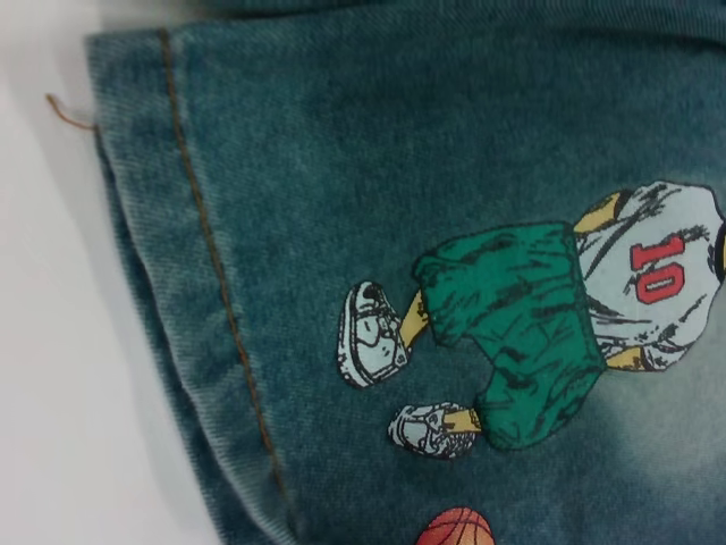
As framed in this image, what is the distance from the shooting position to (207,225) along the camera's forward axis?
0.514ft

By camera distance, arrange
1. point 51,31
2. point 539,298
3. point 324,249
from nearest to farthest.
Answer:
point 51,31
point 324,249
point 539,298

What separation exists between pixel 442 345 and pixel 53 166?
10.5cm

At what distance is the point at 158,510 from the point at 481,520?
88 mm

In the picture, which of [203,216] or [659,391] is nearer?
[203,216]

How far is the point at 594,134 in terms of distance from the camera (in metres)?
0.213

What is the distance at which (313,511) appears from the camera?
6.68 inches

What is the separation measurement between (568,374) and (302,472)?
90 millimetres

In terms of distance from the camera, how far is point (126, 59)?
14.1 centimetres

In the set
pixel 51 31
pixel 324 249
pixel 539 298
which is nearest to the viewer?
pixel 51 31

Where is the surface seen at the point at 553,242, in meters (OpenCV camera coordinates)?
(0.059, -0.010, 0.208)

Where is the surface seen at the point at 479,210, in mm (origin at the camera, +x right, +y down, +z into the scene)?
(35, -19, 195)

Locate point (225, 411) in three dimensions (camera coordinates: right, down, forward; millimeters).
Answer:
(-30, 31, 159)

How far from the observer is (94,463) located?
0.494ft

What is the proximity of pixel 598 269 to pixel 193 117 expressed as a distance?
0.133m

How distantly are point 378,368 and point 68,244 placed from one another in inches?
3.10

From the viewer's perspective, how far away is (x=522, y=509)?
0.200 m

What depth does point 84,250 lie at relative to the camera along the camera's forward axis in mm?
149

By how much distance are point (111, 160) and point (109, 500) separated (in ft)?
0.240

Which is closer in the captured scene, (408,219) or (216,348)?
(216,348)

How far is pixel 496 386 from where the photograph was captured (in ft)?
0.639

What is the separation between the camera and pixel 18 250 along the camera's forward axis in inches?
5.66

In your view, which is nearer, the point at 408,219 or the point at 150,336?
the point at 150,336
